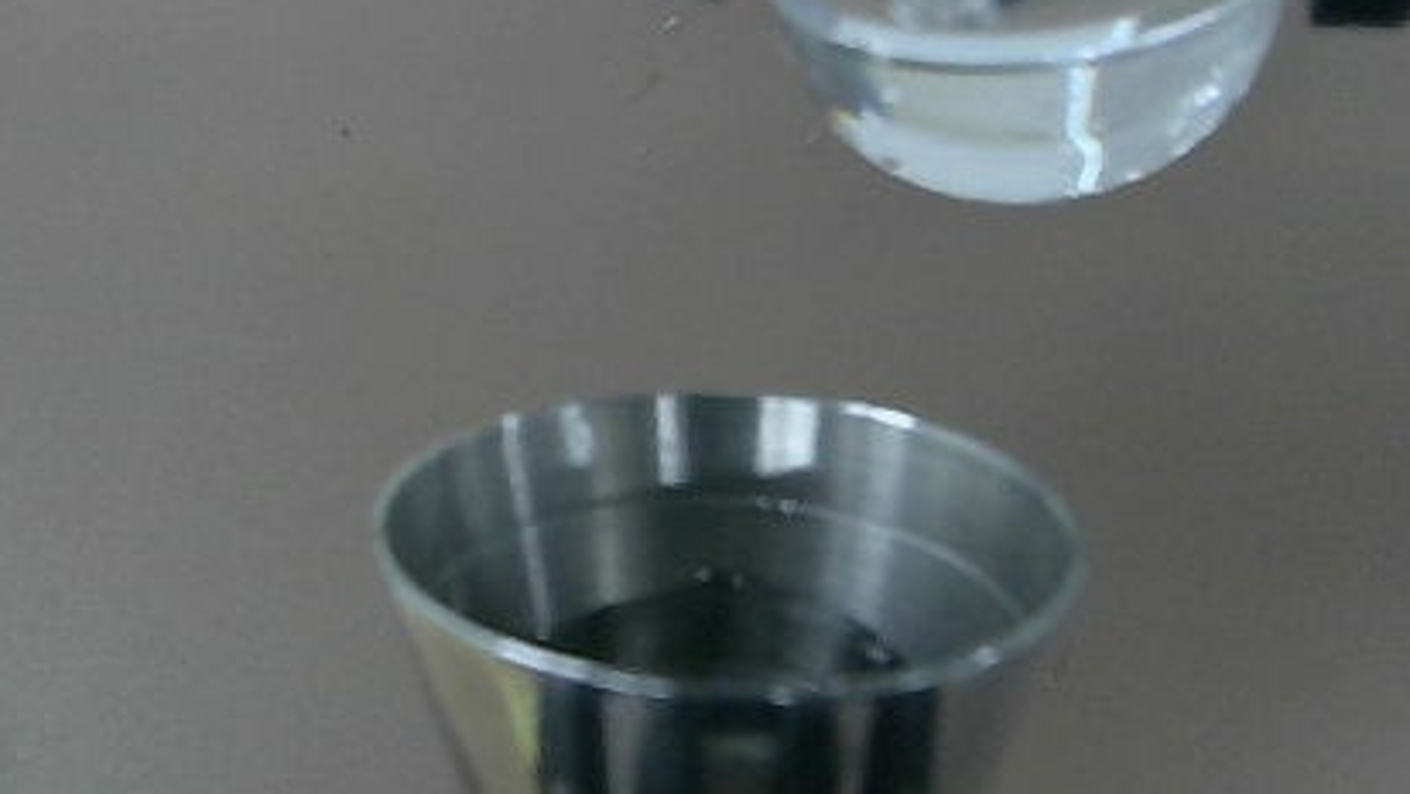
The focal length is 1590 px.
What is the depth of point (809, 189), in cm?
46.2
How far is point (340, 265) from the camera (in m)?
0.454
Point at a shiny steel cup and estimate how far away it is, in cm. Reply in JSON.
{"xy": [720, 628], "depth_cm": 13.0}
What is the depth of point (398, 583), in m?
0.104
